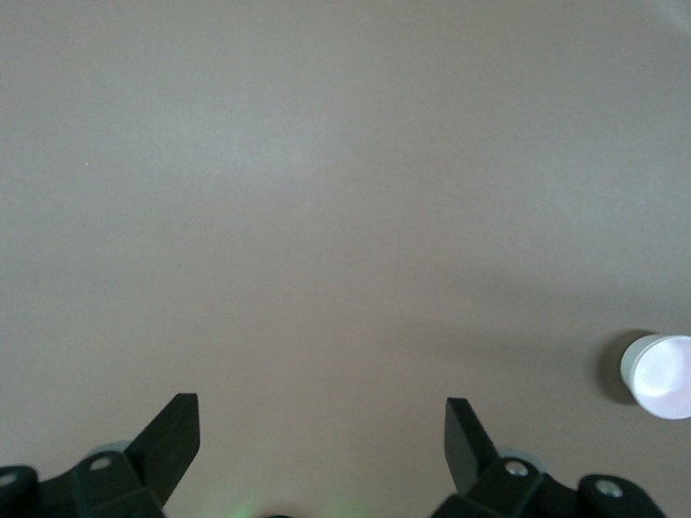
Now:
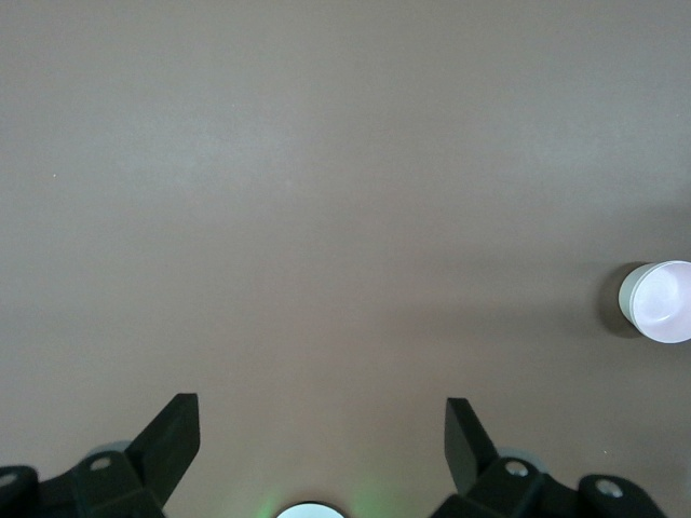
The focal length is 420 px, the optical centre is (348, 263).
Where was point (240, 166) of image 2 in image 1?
[264, 180]
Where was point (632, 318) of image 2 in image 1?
[630, 386]
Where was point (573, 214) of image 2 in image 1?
[586, 273]
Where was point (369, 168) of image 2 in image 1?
[389, 200]
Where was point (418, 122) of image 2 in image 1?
[443, 162]
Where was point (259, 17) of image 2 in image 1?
[304, 41]
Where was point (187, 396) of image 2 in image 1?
on the gripper
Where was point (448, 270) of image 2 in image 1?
[453, 310]
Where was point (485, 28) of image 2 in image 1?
[522, 80]
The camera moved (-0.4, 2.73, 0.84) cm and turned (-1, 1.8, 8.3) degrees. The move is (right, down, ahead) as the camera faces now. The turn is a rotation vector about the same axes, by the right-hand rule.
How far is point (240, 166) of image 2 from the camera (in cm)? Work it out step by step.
Match in image 1: (264, 180)
Lens distortion: small
Corrected for the turn = (264, 180) rotated by (1, -1.8, -8.3) degrees = (238, 186)
Shift in y = 186 - 166 = 20 px
Pixels from centre = 186 - 263 = -77 px
Depth = (focal length * move down - pixels from centre * move ahead) / shift = (420 * 2.73 - (-77) * 0.84) / 20 = (1146.6 - (-64.68)) / 20 = 1211.28 / 20 = 60.6 cm
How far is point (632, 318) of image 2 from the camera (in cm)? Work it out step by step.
Match in image 1: (630, 386)
Lens distortion: small
Corrected for the turn = (630, 386) rotated by (1, -1.8, -8.3) degrees = (624, 336)
Shift in y = 336 - 318 = 18 px
Pixels from centre = 336 - 263 = 73 px
Depth = (focal length * move down - pixels from centre * move ahead) / shift = (420 * 2.73 - 73 * 0.84) / 18 = (1146.6 - 61.32) / 18 = 1085.28 / 18 = 60.3 cm
